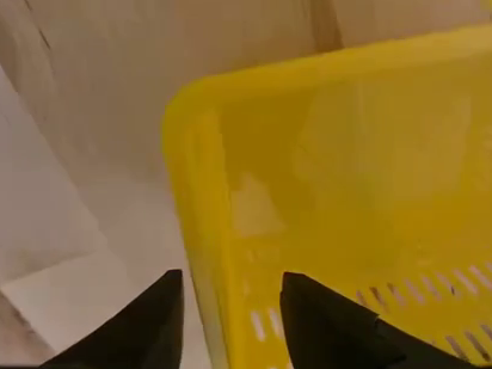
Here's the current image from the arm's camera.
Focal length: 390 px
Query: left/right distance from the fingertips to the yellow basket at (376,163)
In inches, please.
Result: Approximately 1.9 inches right.
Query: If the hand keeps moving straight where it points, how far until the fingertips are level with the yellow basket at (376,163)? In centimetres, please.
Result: The yellow basket at (376,163): 3.2 centimetres.
